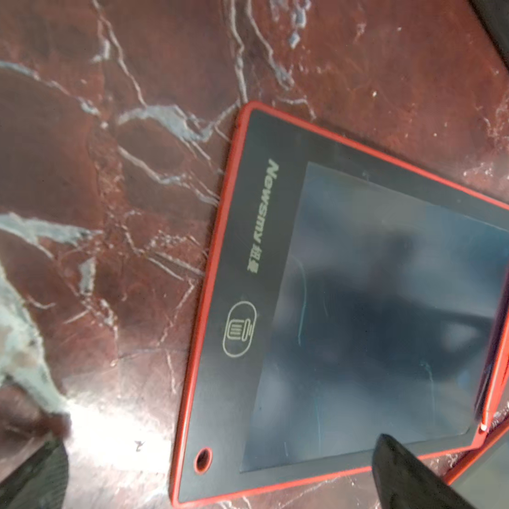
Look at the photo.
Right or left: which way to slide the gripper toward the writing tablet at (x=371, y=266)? For the writing tablet at (x=371, y=266), it's right.
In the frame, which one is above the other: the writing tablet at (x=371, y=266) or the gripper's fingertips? The writing tablet at (x=371, y=266) appears above the gripper's fingertips in the frame.
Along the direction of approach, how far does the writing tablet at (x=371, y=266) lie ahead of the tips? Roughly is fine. About 6cm, forward only.
